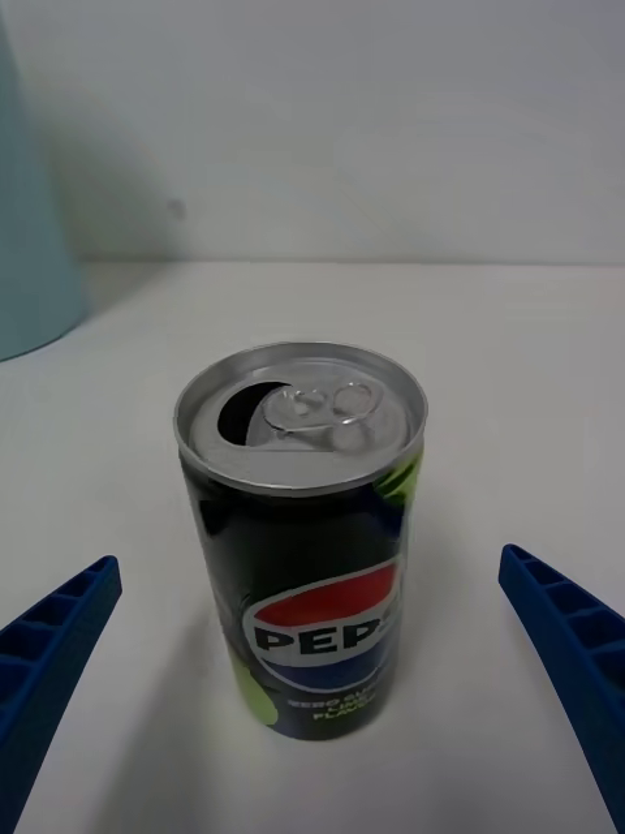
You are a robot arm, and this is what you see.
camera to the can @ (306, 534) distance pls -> The can @ (306, 534) sits about 9.3 cm away.
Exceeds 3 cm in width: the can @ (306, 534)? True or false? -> true
